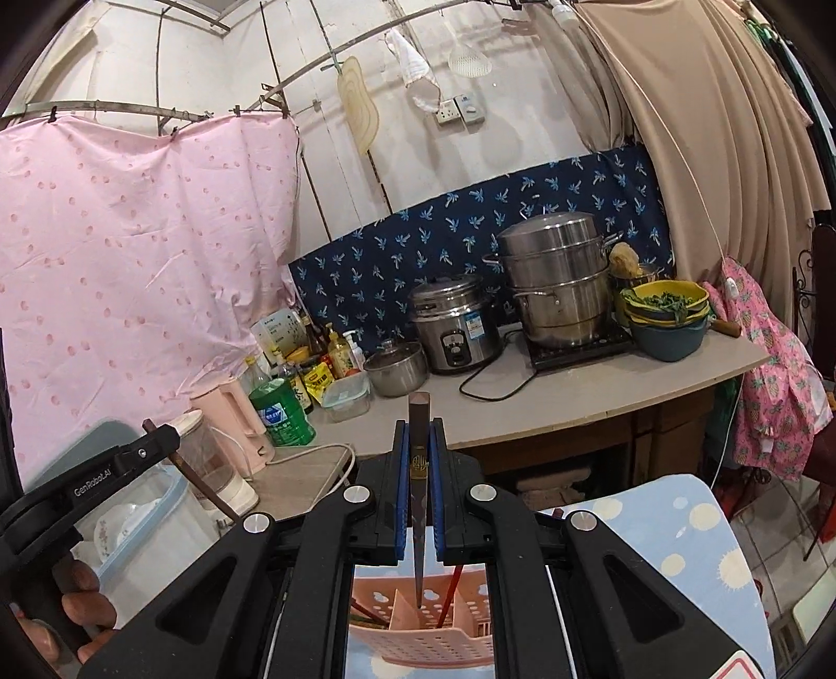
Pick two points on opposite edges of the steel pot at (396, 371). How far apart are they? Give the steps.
Actual span ≈ 17.5 cm
Edges: (371, 381), (423, 352)
Span in the image = √((423 - 371)² + (381 - 352)²) = 60 px
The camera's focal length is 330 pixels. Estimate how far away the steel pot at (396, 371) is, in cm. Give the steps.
Depth = focal length × actual span / span in the image = 330 × 17.5 / 60 = 96.2 cm
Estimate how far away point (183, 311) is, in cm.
71.9
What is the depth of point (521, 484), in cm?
103.4
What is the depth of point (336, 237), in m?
1.247
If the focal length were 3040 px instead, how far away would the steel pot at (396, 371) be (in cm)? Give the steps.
Depth = focal length × actual span / span in the image = 3040 × 17.5 / 60 = 886.7 cm
